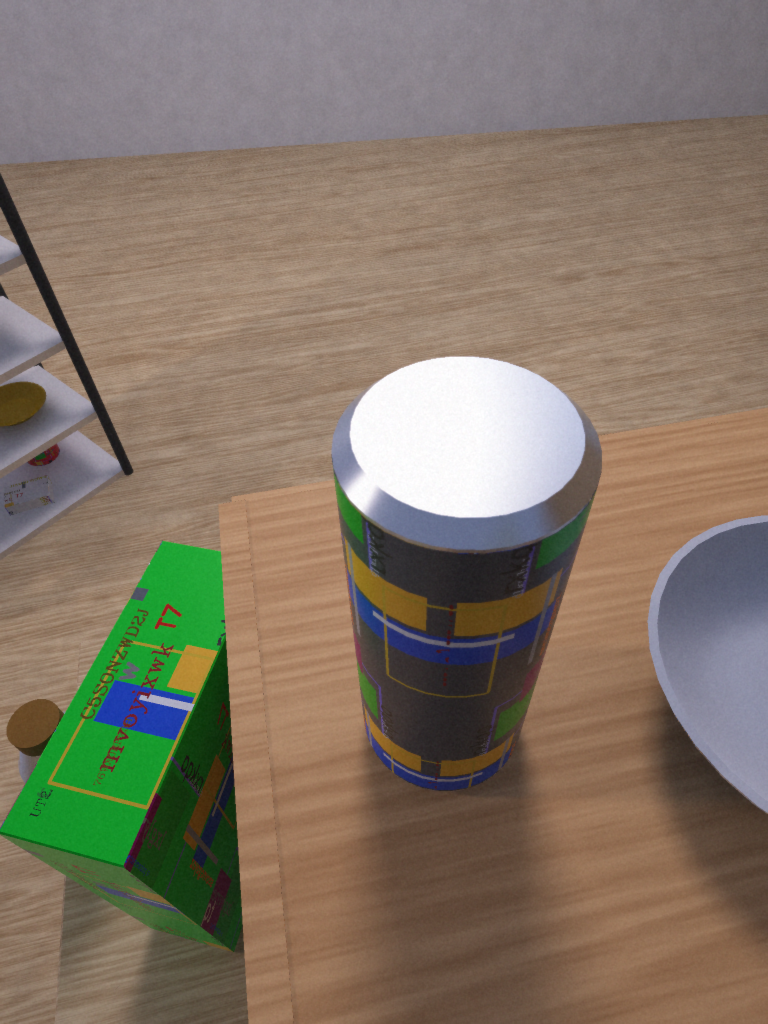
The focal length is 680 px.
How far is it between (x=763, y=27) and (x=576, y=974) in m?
3.393

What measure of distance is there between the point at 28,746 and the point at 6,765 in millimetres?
918

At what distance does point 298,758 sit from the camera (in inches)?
8.89

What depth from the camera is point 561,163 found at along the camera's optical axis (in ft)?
8.456

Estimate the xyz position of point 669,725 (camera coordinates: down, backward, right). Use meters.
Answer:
(0.072, -0.230, 0.096)

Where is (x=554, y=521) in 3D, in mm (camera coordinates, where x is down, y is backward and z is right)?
(2, -120, 30)

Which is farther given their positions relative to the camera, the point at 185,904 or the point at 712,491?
the point at 185,904

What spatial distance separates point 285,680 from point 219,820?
0.177 meters

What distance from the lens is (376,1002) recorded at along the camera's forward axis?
7.19 inches

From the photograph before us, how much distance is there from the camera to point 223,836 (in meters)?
0.384

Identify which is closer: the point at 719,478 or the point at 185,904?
the point at 719,478

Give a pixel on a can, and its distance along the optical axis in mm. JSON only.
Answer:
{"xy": [457, 555], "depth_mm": 119}

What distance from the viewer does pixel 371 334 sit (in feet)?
6.257

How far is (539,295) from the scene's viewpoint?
2.009 m

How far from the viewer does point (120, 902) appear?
1.225 feet

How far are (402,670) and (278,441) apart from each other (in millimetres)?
1515

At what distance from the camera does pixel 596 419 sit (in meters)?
1.656

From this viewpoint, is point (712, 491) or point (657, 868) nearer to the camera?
point (657, 868)
